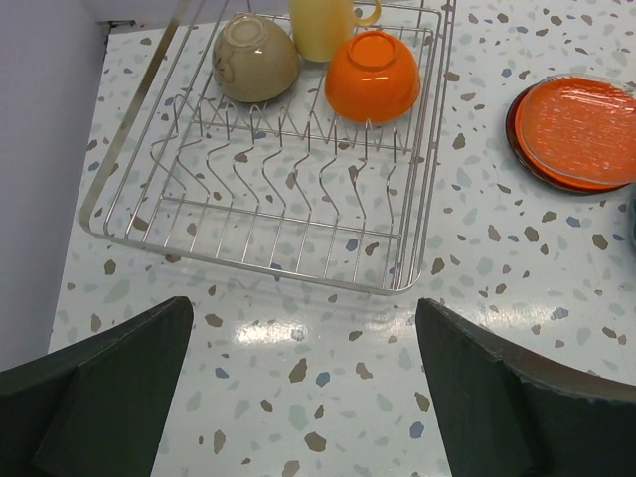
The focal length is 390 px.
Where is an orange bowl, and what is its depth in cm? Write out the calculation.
Location: (372, 84)
Opposite edges: (327, 77), (418, 77)
Size in the image = 418 − 327 = 91 px
Physical size ≈ 10.5 cm
Depth = focal length × physical size ÷ size in the image = 390 × 10.5 ÷ 91 = 45.0 cm
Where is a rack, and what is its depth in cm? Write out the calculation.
Location: (283, 189)
Opposite edges: (129, 107), (436, 149)
Size in the image = √((436 − 129)² + (149 − 107)²) = 310 px
Physical size ≈ 34.9 cm
Depth = focal length × physical size ÷ size in the image = 390 × 34.9 ÷ 310 = 43.9 cm
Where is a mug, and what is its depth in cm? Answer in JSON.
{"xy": [323, 24], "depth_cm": 45.1}
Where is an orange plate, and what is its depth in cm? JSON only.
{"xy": [574, 119], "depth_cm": 44.8}
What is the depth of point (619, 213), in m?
0.42
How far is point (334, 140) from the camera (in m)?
0.48
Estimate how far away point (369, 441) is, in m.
0.36
